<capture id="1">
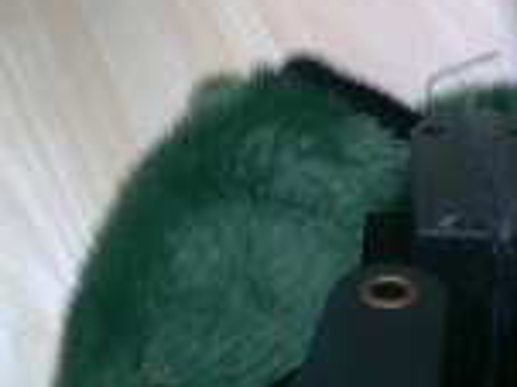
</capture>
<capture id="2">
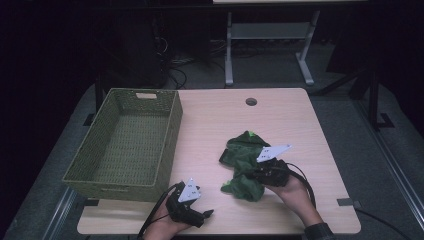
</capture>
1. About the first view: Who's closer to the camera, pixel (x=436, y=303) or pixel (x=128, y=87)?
Going with pixel (x=436, y=303).
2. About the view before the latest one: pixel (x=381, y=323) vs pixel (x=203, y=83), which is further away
Pixel (x=203, y=83), by depth.
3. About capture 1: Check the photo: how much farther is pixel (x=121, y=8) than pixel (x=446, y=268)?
Estimated 5.3 inches.
